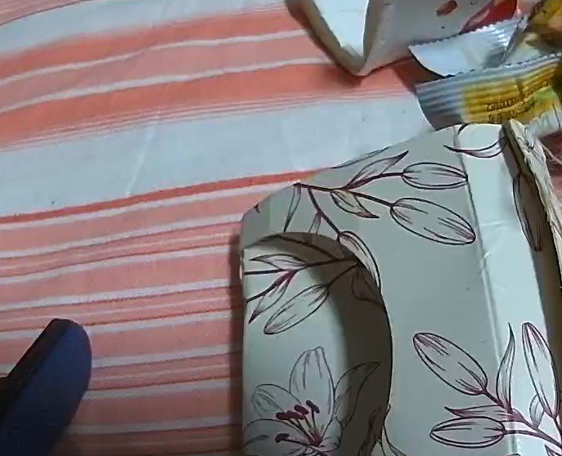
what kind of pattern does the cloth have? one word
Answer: Stripes
quick q: the spot at <61, 100> farther from cam than the folded white card sleeve at <389, 2>? Write 1 for yes and 0 for no.
Answer: 1
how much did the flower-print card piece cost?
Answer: Can't tell from the photo.
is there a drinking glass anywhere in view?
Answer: No, there's no drinking glass in view.
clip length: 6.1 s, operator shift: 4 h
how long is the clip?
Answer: 6.1 s
Which is more close to camera, the spot at <421, 152> or the spot at <24, 212>?
Answer: Should be the spot at <421, 152>.
If I'm looking through this camera, how far away is the spot at <35, 362>, in cm?
Answer: I'd estimate 9.2 cm.
